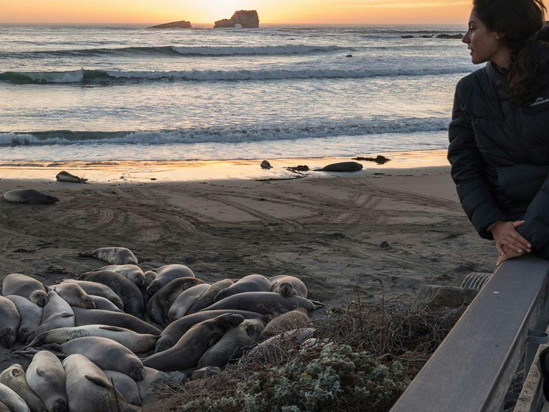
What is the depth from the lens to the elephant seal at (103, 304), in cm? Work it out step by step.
Edges: (89, 295), (122, 310)
True span across the view ≈ 35.7 cm
Span in the image = sqrt((122 - 89)^2 + (310 - 295)^2) = 36 px
Focal length ≈ 720 px
Depth = focal length * true span / span in the image = 720 * 35.7 / 36 = 714.0 cm
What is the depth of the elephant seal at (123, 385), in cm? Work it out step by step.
Edges: (110, 370), (139, 405)
True span across the view ≈ 35.6 cm
Span in the image = sqrt((139 - 110)^2 + (405 - 370)^2) = 45 px
Depth = focal length * true span / span in the image = 720 * 35.6 / 45 = 569.6 cm
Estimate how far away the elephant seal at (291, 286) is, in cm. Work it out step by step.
Edges: (271, 284), (306, 287)
True span across the view ≈ 34.9 cm
Span in the image = sqrt((306 - 271)^2 + (287 - 284)^2) = 35 px
Depth = focal length * true span / span in the image = 720 * 34.9 / 35 = 717.9 cm
